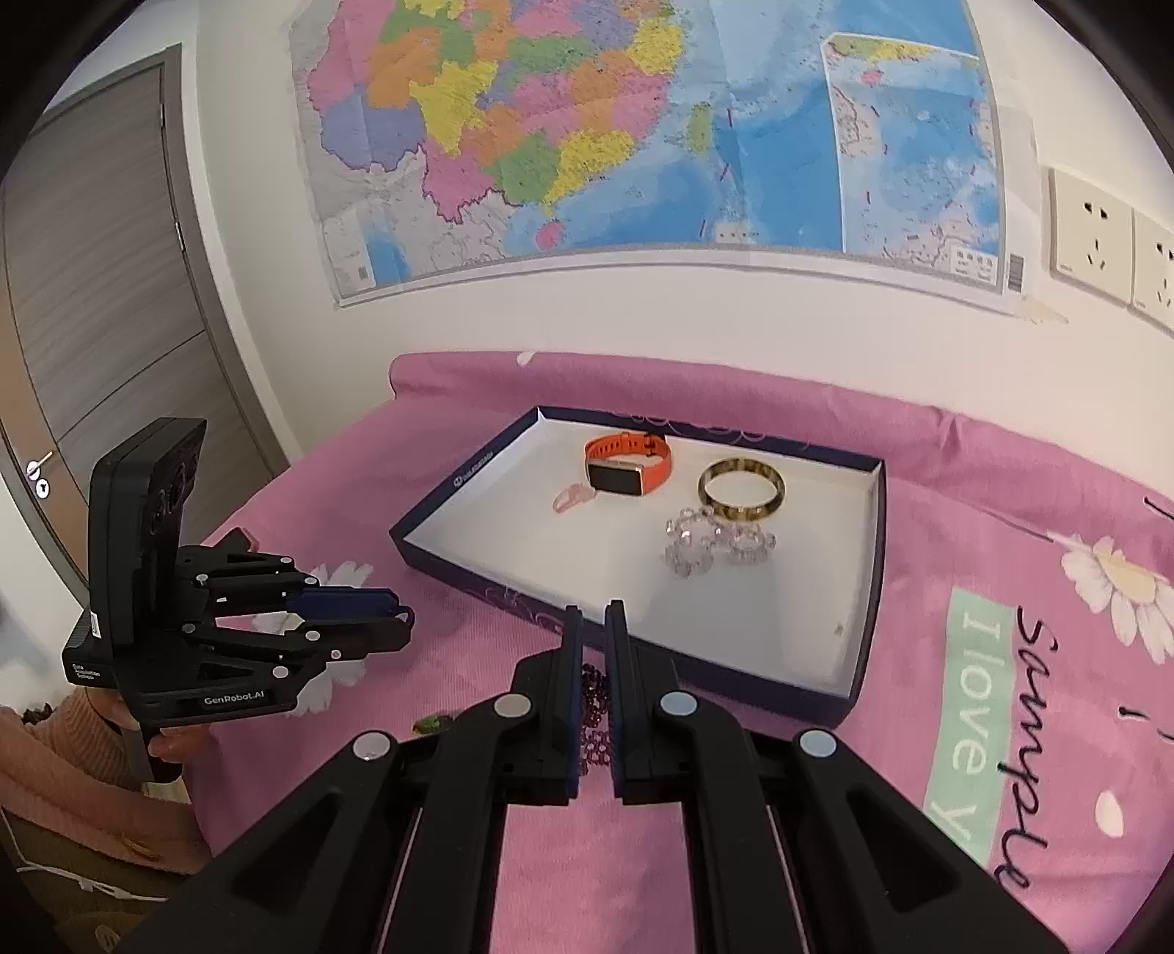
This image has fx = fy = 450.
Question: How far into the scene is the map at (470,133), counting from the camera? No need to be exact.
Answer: 35 centimeters

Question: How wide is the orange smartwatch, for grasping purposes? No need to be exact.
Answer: 6 centimeters

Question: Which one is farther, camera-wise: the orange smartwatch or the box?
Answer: the orange smartwatch

